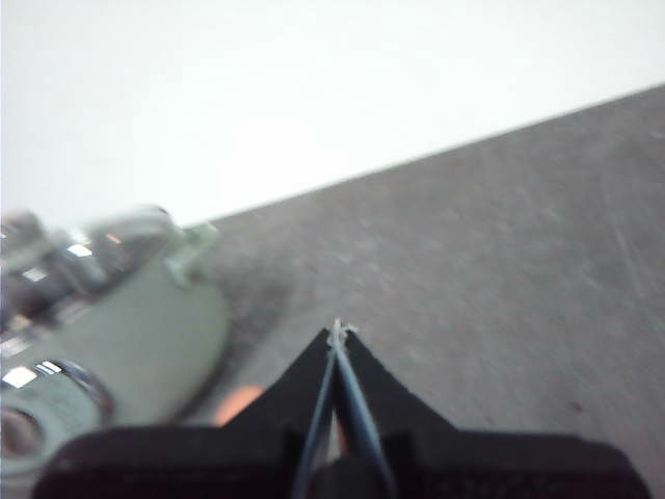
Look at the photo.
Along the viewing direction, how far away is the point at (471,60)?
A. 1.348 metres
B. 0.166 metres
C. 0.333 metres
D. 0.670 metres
D. 0.670 metres
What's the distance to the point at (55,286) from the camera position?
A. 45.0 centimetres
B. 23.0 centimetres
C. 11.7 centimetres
A. 45.0 centimetres
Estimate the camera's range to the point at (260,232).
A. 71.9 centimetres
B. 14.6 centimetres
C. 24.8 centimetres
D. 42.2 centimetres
A. 71.9 centimetres
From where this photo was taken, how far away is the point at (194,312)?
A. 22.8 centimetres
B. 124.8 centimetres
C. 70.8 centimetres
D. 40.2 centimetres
D. 40.2 centimetres
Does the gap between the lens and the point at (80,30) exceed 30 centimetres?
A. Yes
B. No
A. Yes
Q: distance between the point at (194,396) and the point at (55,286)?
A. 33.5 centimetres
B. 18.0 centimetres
B. 18.0 centimetres
